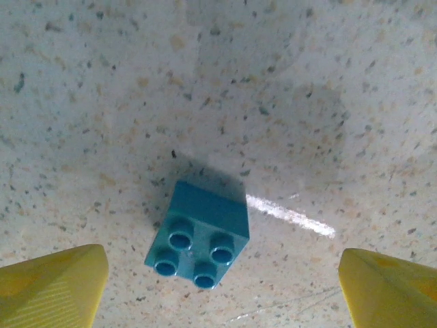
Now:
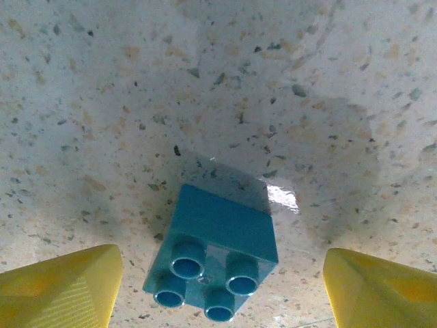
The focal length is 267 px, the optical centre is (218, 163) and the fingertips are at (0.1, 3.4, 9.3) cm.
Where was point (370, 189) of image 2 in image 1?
[321, 185]
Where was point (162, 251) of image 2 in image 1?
[159, 232]
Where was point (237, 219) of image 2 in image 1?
[219, 207]
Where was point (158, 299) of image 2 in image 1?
[157, 269]
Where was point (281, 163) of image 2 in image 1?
[253, 164]
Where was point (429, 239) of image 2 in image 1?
[369, 226]
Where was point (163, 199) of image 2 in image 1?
[161, 192]
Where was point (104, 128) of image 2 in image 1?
[118, 136]
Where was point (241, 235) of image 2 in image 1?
[221, 218]
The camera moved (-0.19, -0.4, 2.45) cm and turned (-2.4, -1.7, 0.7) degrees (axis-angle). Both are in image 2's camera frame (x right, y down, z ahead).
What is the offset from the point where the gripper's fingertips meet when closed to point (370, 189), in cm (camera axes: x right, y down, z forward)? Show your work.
In image 1: (321, 185)
Lens distortion: small
With the camera's turn undone = (321, 185) rotated by (2.4, 1.7, -0.7) degrees = (330, 173)
Parallax in x = 330 - 370 = -40 px
Pixels from centre = 330 - 218 = 112 px
Depth = (focal length × move right - pixels from centre × move ahead) / parallax = (267 × (-0.19) - 112 × 2.45) / (-40) = (-50.73 - 274.4) / (-40) = -325.13 / (-40) = 8.1 cm
Right of the camera = (x - centre x) × depth / focal length = (370 - 218) × 8.1 / 267 = 4.6 cm
Down from the camera = (y - centre y) × depth / focal length = (189 - 163) × 8.1 / 267 = 0.8 cm
From the fingertips = (right, down, depth) - fingertips = (4.6, 0.8, 8.1) - (0.1, 3.4, 9.3) = (4.5, -2.6, -1.2) cm
If I closed now, would that point be between the fingertips? no
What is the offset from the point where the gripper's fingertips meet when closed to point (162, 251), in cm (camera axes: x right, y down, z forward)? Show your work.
In image 1: (159, 232)
Lens distortion: small
With the camera's turn undone = (159, 232) rotated by (2.4, 1.7, -0.7) degrees = (169, 220)
Parallax in y = 220 - 251 = -31 px
Pixels from centre = 220 - 163 = 57 px
Depth = (focal length × move down - pixels from centre × move ahead) / parallax = (267 × (-0.4) - 57 × 2.45) / (-31) = (-106.8 - 139.65) / (-31) = -246.45 / (-31) = 7.9 cm
Right of the camera = (x - centre x) × depth / focal length = (162 - 218) × 7.9 / 267 = -1.7 cm
Down from the camera = (y - centre y) × depth / focal length = (251 - 163) × 7.9 / 267 = 2.6 cm
From the fingertips = (right, down, depth) - fingertips = (-1.7, 2.6, 7.9) - (0.1, 3.4, 9.3) = (-1.8, -0.8, -1.4) cm
If I closed now, would that point be between the fingertips? maybe
